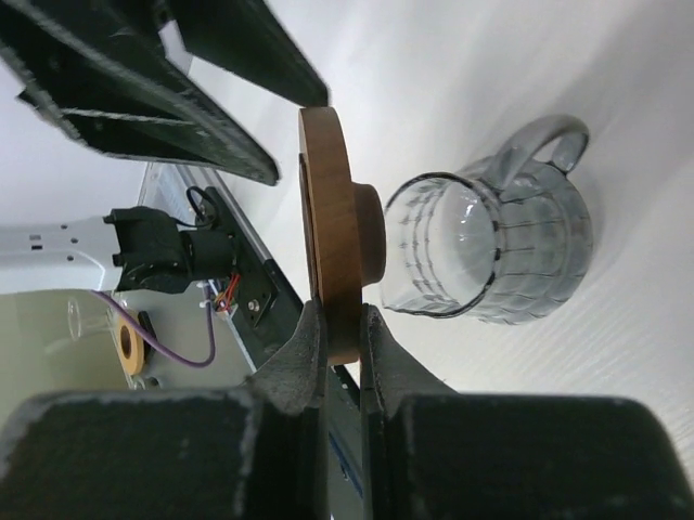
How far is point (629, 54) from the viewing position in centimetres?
23.4

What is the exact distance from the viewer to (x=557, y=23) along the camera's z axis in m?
0.259

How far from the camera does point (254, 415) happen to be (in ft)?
0.107

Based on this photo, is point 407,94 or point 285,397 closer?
point 285,397

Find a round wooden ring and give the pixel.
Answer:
(331,217)

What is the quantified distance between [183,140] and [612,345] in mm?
254

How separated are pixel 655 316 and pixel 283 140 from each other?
37.8cm

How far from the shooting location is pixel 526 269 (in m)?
0.223

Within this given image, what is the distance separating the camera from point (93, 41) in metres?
0.125

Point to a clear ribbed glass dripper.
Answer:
(488, 244)

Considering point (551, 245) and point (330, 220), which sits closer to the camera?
point (330, 220)

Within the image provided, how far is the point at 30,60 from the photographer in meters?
0.138

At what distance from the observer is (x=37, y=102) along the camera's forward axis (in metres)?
0.152

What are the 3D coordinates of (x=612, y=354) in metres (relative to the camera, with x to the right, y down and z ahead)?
(0.154, 0.054, 0.249)

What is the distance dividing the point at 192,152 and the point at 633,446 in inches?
6.79

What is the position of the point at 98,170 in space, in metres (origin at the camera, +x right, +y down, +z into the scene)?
(-0.428, -0.156, 0.708)

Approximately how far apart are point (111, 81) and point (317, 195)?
0.088 meters

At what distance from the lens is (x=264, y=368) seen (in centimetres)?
8.6

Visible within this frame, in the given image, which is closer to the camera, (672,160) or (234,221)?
(672,160)
